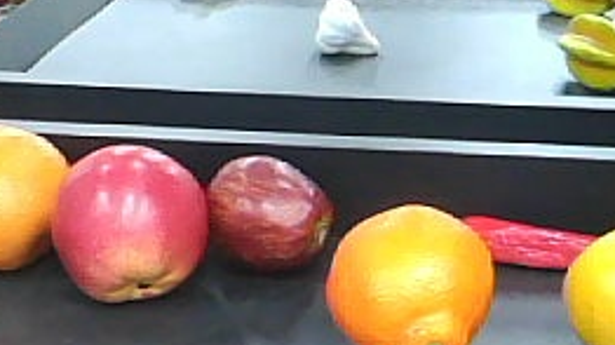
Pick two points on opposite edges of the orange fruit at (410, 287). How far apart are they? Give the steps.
Physical span ≈ 9.1 cm
Edges: (335, 249), (482, 323)
Span in pixels = √((482 − 335)² + (323 − 249)²) = 165 px
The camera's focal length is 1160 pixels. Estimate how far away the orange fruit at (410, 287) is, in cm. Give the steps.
Distance = focal length × physical span ÷ span in pixels = 1160 × 9.1 ÷ 165 = 64.0 cm
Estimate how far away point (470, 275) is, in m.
0.605
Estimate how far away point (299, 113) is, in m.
0.885
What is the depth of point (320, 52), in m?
1.114
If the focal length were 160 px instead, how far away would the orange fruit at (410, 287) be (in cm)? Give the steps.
Distance = focal length × physical span ÷ span in pixels = 160 × 9.1 ÷ 165 = 8.8 cm
